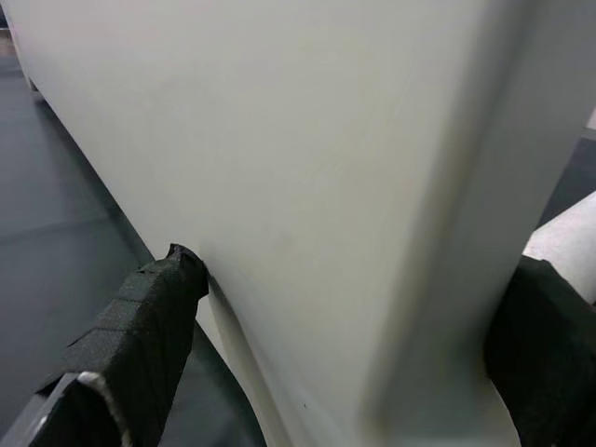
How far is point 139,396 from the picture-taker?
0.066 meters

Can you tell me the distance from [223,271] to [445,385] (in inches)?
2.15

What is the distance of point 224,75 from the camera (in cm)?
7.2

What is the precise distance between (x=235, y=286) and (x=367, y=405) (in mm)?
42

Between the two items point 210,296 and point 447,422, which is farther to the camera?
point 210,296

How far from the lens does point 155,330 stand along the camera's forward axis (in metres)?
0.071

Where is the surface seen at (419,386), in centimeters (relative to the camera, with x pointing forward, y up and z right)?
(6.5, -2.8, 2.0)

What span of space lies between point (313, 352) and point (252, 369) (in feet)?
0.127

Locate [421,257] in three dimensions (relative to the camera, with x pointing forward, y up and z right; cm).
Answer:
(5.3, -0.5, 1.7)

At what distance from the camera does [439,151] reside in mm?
47

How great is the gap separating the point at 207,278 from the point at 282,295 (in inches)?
1.50

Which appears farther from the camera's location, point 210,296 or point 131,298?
point 210,296

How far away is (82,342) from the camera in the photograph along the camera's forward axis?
0.063 meters

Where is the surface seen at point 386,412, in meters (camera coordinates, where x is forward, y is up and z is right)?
(0.064, -0.032, 0.014)

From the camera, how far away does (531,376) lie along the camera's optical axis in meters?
0.070

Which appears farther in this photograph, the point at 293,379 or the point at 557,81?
the point at 293,379

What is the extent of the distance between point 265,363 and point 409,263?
2.16 inches

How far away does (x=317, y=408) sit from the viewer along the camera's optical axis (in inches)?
3.02

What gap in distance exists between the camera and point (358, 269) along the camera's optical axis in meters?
0.058

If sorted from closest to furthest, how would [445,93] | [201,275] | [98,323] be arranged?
[445,93] < [98,323] < [201,275]

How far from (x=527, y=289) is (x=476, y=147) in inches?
1.46

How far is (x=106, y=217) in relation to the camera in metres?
0.231

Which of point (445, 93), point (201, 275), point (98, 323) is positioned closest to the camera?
point (445, 93)
